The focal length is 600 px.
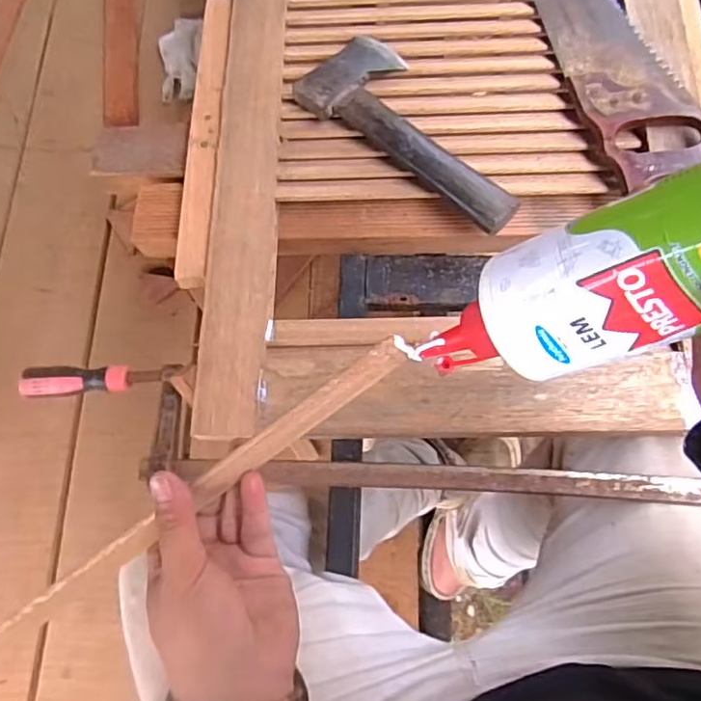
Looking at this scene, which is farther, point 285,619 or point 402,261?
point 402,261

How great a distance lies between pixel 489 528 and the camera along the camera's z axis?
2.540 ft

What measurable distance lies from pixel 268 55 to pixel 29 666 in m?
0.928

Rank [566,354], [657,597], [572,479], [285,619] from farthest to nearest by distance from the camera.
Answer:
[572,479]
[657,597]
[285,619]
[566,354]

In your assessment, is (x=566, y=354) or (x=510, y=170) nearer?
(x=566, y=354)

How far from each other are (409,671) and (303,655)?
0.272ft

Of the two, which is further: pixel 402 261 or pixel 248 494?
pixel 402 261

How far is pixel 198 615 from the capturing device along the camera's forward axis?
323 mm

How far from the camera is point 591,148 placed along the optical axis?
23.08 inches

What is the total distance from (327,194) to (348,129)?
0.250ft

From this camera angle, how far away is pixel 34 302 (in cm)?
109.1

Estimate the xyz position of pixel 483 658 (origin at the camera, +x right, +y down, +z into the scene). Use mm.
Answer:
(104, 237, 475)

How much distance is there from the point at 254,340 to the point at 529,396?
0.255 m

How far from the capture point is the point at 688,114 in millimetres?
556

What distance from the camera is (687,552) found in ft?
1.577

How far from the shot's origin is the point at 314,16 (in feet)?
2.186

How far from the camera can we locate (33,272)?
1112 mm

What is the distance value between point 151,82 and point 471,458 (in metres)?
0.962

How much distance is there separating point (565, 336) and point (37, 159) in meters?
1.218

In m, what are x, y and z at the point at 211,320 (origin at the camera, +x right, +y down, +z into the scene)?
(-0.129, -0.030, 0.569)

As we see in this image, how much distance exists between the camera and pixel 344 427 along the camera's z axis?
539mm

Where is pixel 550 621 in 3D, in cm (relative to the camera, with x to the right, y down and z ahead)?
(15.8, 21.2, 47.9)

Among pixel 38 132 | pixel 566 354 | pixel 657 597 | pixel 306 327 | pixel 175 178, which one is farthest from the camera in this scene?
pixel 38 132
